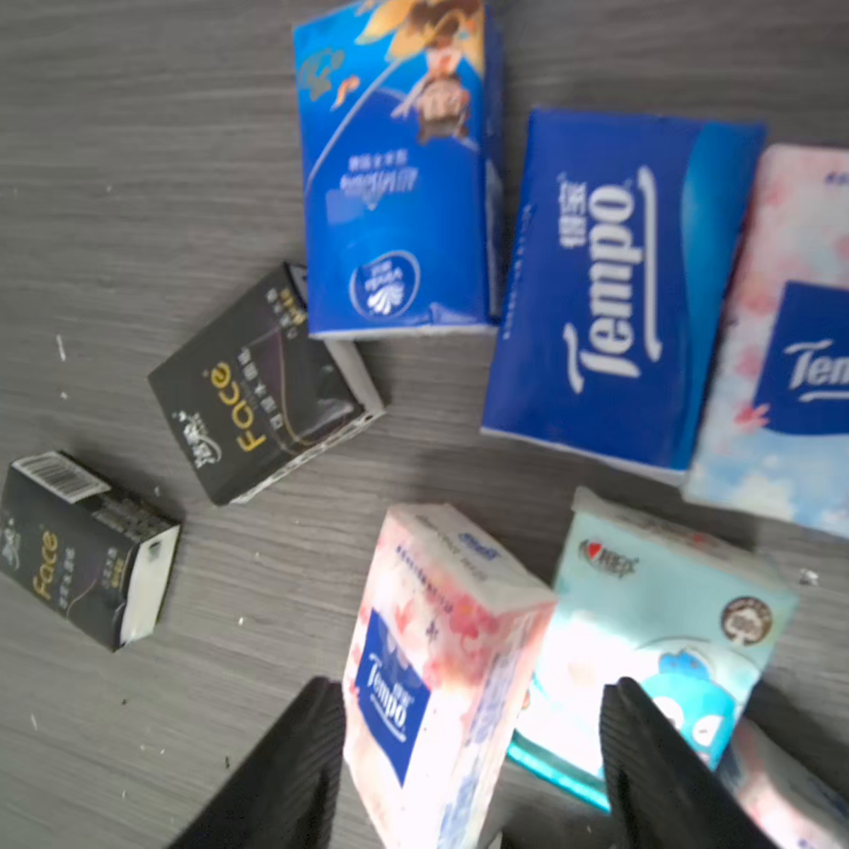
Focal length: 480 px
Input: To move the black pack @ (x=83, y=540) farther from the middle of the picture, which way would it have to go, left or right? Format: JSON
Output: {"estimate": "left"}
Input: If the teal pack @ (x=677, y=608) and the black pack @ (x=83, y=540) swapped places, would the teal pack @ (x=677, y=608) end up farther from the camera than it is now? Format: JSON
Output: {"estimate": "yes"}
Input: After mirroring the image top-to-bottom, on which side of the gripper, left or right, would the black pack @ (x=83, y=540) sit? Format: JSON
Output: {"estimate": "left"}
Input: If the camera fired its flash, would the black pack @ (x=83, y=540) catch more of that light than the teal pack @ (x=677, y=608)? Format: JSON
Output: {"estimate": "no"}
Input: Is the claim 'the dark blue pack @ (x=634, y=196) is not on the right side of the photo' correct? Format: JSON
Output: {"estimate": "no"}
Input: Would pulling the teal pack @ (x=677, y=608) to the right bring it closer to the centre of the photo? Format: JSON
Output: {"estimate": "no"}
